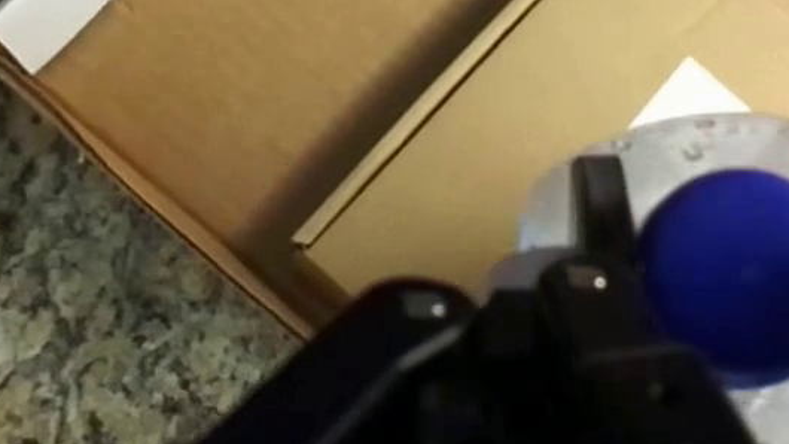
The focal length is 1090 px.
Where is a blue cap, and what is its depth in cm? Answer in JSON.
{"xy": [742, 254], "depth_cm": 15.8}
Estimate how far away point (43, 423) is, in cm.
31.5
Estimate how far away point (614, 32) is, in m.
0.353
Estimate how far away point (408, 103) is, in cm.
35.7
